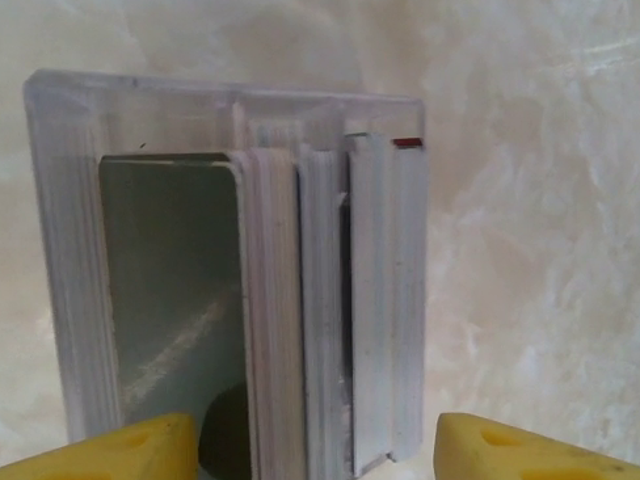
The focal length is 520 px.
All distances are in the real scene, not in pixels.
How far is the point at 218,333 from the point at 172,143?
77 millimetres

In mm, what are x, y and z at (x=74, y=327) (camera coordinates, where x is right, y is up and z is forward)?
(-66, -23, 137)

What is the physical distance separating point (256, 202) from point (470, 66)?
165mm

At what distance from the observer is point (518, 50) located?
233 mm

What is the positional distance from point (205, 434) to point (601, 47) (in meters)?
0.278

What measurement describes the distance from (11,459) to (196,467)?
78mm

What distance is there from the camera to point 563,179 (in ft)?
0.871

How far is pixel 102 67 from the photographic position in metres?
0.138

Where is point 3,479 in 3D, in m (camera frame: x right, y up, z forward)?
(-0.042, -0.032, 0.067)

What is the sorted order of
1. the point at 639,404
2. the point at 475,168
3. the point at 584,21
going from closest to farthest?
the point at 475,168 < the point at 584,21 < the point at 639,404

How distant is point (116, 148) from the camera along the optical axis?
0.452 feet

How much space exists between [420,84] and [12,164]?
144 millimetres

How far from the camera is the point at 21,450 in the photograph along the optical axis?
5.48 inches

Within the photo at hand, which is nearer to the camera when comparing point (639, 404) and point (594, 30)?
point (594, 30)

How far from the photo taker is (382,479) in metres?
0.220

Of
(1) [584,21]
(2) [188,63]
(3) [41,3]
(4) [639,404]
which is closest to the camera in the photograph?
(3) [41,3]

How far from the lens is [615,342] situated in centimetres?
32.2

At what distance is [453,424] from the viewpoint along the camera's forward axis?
0.084 m

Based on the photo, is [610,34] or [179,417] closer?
[179,417]

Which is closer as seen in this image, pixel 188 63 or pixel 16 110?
pixel 16 110

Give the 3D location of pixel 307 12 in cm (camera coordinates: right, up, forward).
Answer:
(-0.4, 7.5, 17.0)

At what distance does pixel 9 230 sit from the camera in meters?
0.131

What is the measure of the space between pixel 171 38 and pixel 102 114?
3.1cm
